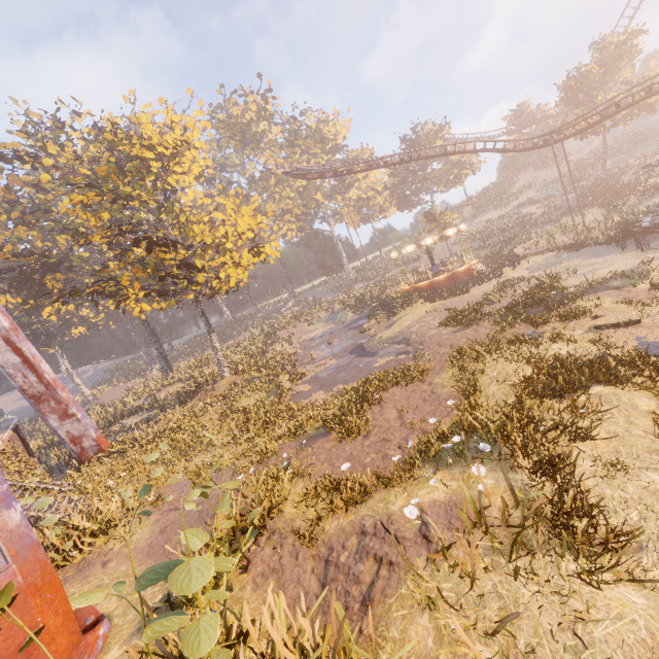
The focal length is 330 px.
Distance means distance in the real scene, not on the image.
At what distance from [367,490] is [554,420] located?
4.22 m

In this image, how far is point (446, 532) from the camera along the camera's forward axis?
17.6 ft

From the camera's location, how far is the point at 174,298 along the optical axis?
26688 mm

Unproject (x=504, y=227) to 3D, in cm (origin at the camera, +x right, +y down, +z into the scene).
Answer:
(2572, -1510, 4856)

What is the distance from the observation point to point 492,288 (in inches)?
928

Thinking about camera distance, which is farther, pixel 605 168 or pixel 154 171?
pixel 605 168

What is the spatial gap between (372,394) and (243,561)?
6.83m

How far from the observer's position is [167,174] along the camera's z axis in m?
20.3

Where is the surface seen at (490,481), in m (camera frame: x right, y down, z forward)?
(2.98, 2.81, 6.09)

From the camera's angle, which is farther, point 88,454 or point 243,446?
point 88,454

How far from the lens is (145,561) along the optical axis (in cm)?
859

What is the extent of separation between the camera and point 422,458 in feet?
25.3

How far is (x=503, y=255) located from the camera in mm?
35938

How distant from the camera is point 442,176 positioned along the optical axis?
193ft

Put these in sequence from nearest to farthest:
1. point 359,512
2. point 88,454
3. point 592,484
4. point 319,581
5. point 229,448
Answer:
point 592,484
point 319,581
point 359,512
point 229,448
point 88,454

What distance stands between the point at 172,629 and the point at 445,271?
3495 centimetres

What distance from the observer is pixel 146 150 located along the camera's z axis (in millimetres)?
19781

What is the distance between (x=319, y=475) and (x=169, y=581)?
625 cm

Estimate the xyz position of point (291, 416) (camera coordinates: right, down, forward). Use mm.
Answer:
(-1705, 3946, 14945)

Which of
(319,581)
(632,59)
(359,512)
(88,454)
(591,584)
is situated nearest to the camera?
(591,584)

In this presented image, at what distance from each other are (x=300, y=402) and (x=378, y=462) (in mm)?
9277

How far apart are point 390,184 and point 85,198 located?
184 feet

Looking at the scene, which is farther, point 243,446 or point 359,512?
point 243,446
